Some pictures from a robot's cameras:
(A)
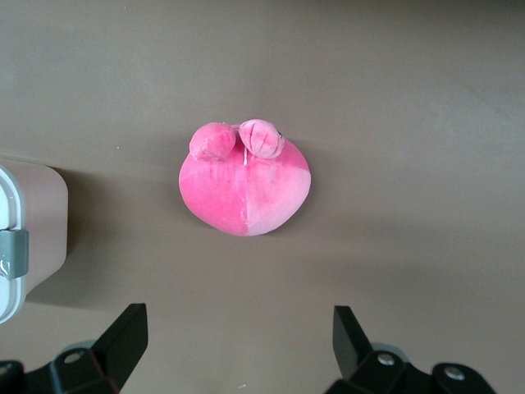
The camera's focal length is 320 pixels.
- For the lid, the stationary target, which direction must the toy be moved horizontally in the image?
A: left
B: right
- A: left
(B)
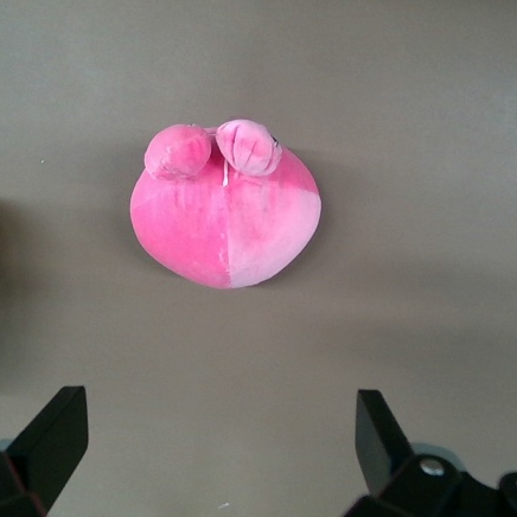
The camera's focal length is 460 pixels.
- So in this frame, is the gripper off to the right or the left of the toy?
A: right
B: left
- A: right
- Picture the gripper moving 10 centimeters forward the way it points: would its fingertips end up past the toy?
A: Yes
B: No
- B: No
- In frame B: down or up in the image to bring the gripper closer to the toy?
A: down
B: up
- B: up
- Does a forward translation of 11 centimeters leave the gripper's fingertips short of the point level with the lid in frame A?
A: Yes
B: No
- A: Yes
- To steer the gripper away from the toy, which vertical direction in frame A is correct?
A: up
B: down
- B: down
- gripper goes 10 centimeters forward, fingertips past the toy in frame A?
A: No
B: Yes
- A: No
